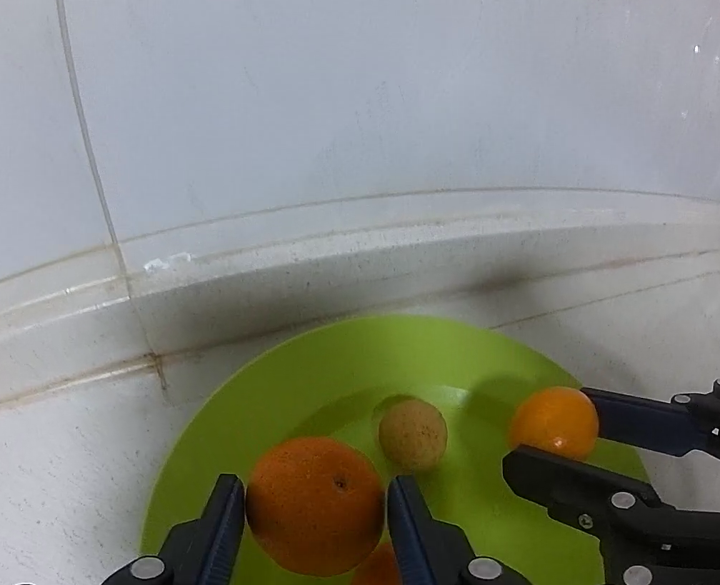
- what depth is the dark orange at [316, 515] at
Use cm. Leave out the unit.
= 8.9
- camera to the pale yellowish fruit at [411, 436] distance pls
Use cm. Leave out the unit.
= 15.6
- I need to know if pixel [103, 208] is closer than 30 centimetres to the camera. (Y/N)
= Y
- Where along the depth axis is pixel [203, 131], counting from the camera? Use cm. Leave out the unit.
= 14.5
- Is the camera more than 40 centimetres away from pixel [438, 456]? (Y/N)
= N
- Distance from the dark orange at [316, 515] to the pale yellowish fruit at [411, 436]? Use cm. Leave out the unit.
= 7.3
